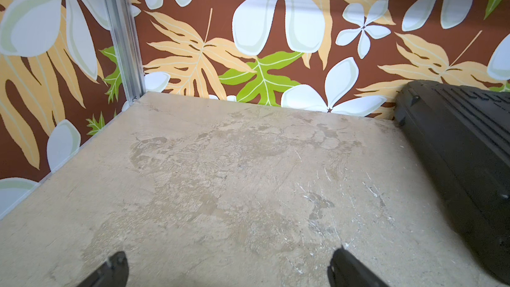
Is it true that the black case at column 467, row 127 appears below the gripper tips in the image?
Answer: no
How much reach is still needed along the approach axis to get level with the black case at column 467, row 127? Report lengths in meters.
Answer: 0.192
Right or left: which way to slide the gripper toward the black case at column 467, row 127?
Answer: right
